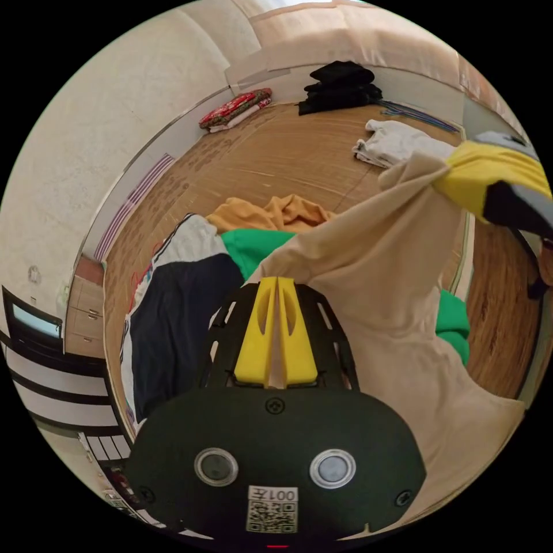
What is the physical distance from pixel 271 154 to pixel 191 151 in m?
1.228

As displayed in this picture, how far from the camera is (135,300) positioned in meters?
0.429

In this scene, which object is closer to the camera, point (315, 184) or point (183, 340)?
point (183, 340)

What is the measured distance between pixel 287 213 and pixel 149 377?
51.3 centimetres

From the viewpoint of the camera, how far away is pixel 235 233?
29.4cm

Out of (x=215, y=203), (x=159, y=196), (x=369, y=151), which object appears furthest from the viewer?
(x=159, y=196)

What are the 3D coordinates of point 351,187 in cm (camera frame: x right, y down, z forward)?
(18.7, -24.2, 35.9)

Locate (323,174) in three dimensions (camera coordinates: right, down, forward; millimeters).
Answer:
(130, -313, 410)

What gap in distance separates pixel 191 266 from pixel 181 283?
0.043 meters

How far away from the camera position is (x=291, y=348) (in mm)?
72

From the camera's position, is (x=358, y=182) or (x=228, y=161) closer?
(x=358, y=182)

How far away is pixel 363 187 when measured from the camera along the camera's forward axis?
13.61 inches

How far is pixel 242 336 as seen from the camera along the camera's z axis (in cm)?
7.7

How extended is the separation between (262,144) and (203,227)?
0.619 metres

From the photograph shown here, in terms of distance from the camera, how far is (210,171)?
0.709 meters

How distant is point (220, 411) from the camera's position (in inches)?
1.67

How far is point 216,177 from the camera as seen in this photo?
648 millimetres

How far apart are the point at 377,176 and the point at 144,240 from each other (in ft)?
3.733

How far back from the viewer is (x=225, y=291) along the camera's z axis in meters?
0.259

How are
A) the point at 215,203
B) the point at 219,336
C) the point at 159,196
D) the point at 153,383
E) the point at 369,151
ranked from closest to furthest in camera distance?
the point at 219,336, the point at 153,383, the point at 369,151, the point at 215,203, the point at 159,196

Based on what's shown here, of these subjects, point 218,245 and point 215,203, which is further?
point 215,203

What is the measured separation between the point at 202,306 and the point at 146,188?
5.891 feet

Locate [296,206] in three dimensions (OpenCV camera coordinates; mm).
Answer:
(37, -157, 324)
